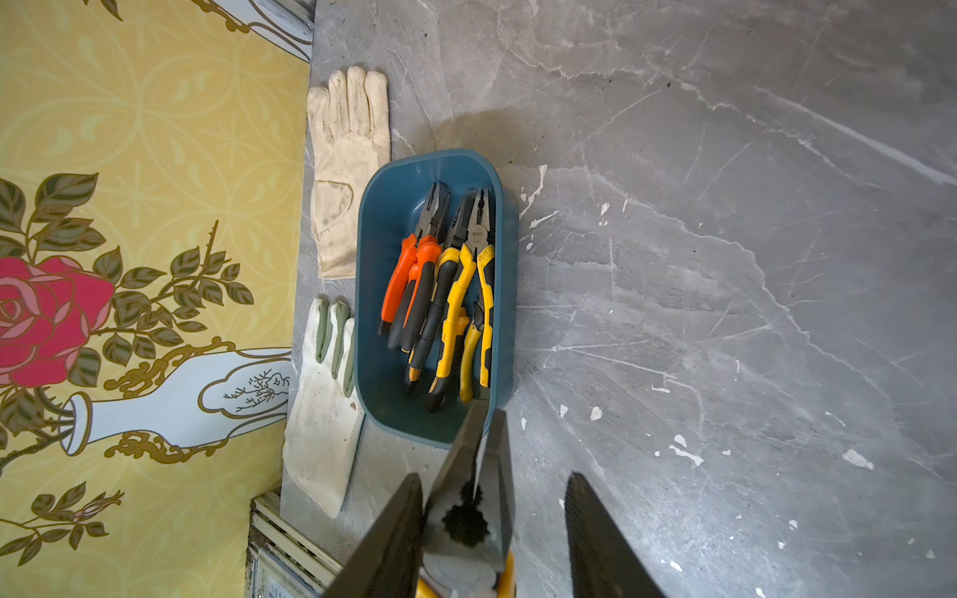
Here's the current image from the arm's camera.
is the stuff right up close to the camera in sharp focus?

no, it's blurry

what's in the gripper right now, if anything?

looks like a pair of pliers with yellow handles

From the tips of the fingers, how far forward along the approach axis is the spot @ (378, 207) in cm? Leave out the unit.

27.7

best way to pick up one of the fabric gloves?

pinch a fold of the fabric and lift

